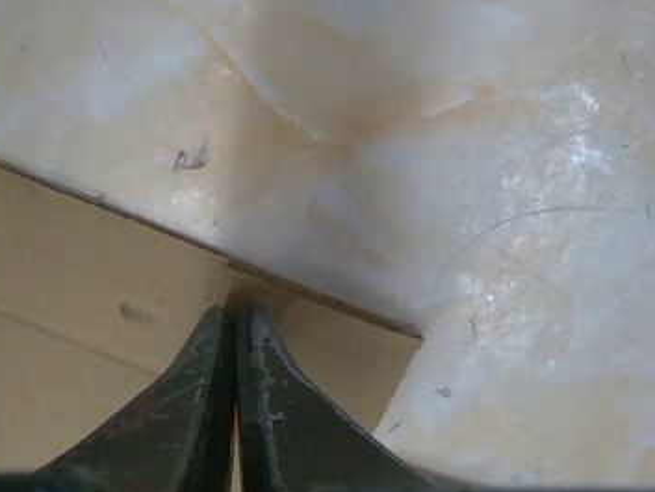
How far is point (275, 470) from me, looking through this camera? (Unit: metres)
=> 0.08
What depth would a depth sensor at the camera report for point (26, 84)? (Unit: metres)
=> 0.14
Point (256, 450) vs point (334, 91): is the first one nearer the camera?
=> Yes.
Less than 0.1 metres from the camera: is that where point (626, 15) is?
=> No.
